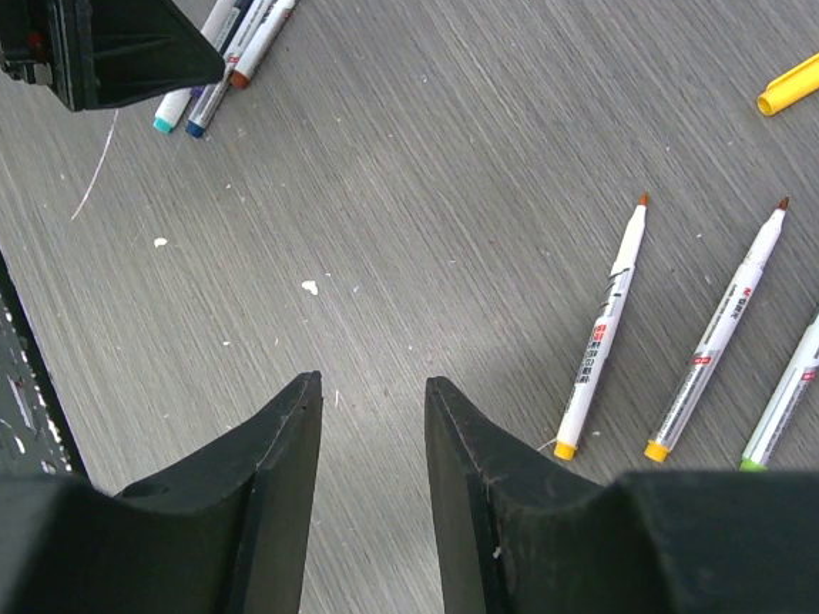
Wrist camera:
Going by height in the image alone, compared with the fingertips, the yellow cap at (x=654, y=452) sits lower.
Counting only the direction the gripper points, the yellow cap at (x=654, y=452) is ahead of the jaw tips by 37 mm.
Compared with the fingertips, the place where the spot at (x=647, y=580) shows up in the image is lower.
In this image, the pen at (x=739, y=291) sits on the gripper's right.
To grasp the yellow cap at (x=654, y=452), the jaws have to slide right.
